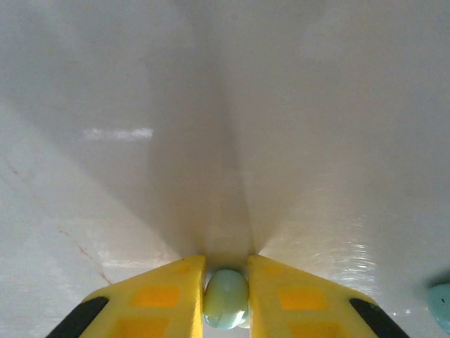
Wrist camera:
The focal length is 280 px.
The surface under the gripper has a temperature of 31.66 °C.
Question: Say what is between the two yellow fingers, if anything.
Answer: A small, rounded, pale teal object

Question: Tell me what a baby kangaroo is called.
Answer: A baby kangaroo is called a joey.

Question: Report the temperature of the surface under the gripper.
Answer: The surface under the gripper is at 31.66 °C.

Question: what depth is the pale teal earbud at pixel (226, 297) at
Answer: About 8 cm

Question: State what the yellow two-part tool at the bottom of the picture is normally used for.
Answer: Grasping and picking things up

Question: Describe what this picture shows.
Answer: Two yellow gripper fingers close around a small, smooth, pale green-blue object above a shiny greyish surface, with another teal object partly visible at the right edge.

